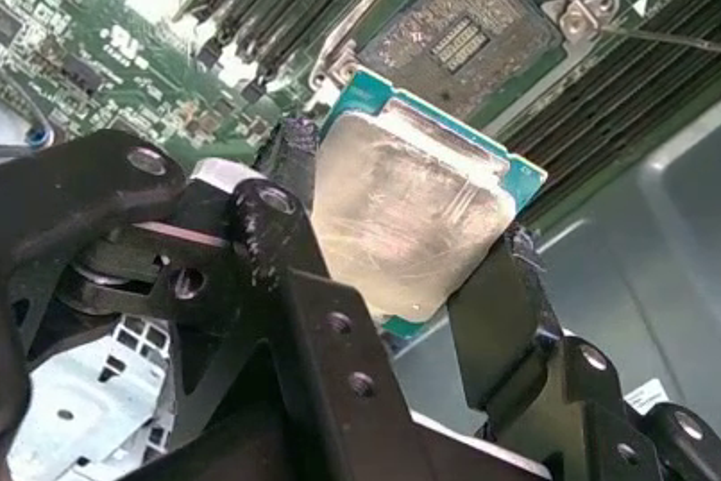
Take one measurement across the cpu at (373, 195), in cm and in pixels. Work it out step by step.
Actual size ≈ 4.0 cm
Endpoints: (316, 162), (480, 258)
Size in pixels = √((480 - 316)² + (258 - 162)²) = 190 px
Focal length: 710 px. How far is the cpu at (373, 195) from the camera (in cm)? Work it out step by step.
Distance = focal length × actual size / size in pixels = 710 × 4.0 / 190 = 14.9 cm
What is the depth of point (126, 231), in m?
0.098
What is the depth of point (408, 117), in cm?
13.6
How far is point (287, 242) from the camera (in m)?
0.103
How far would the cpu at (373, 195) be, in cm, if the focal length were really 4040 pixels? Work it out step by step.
Distance = focal length × actual size / size in pixels = 4040 × 4.0 / 190 = 85.1 cm
